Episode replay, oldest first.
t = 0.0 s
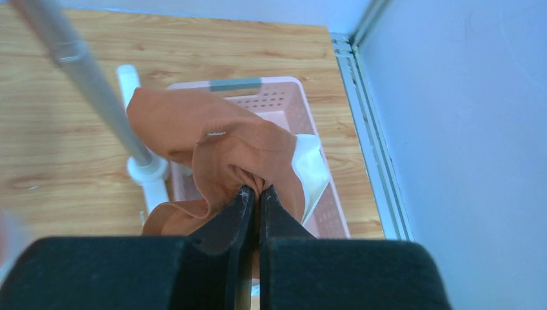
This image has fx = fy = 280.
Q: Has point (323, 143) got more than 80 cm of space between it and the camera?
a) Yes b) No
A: b) No
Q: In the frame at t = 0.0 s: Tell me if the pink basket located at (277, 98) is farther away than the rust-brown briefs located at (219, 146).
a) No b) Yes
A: b) Yes
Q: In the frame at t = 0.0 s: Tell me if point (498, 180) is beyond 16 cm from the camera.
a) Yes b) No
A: a) Yes
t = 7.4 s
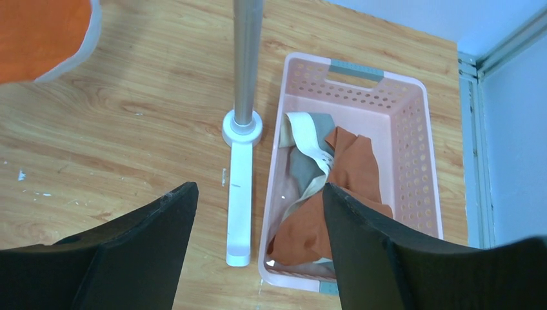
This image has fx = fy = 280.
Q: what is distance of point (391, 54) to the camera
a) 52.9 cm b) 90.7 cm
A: a) 52.9 cm
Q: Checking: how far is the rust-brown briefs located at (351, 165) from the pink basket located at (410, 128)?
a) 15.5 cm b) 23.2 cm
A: a) 15.5 cm
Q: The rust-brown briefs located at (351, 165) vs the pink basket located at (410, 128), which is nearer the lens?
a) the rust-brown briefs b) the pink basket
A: a) the rust-brown briefs
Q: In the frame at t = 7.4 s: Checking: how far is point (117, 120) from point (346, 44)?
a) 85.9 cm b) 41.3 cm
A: b) 41.3 cm
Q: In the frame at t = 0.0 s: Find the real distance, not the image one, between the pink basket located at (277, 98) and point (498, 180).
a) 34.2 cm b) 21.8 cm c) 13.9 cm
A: a) 34.2 cm
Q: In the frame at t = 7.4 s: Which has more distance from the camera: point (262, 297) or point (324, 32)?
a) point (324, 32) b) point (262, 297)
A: a) point (324, 32)
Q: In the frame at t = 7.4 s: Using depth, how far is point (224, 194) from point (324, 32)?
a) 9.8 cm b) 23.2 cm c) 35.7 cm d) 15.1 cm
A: c) 35.7 cm
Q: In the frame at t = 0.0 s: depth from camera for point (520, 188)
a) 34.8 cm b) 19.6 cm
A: a) 34.8 cm
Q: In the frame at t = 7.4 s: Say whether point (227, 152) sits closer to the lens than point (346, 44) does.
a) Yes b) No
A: a) Yes
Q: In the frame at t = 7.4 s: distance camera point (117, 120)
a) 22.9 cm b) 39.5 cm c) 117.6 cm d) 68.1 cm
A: b) 39.5 cm
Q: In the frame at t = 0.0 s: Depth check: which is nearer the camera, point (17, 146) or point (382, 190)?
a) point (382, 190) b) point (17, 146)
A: b) point (17, 146)
